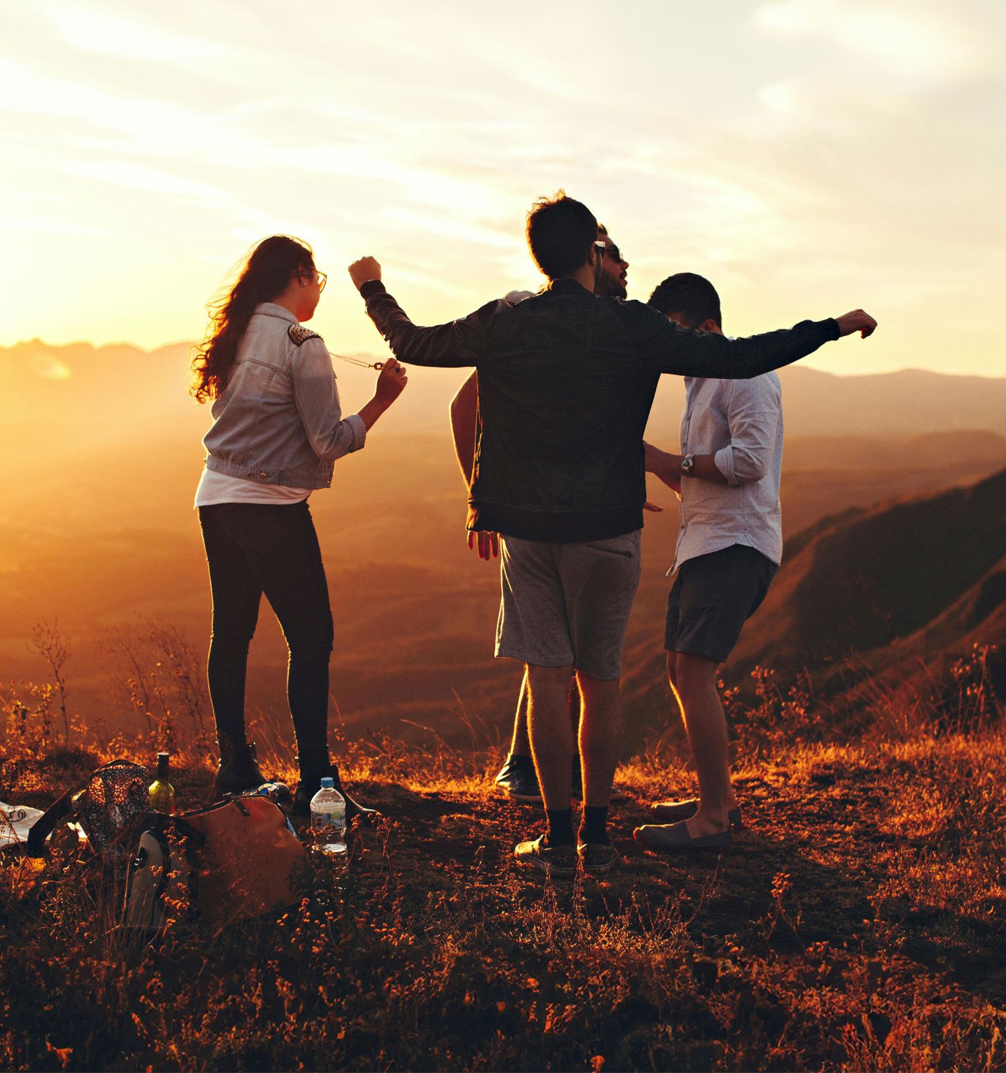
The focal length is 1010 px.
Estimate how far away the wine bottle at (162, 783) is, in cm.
317.2
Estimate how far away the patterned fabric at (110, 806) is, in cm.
314.1
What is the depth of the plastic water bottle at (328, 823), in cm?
342.0
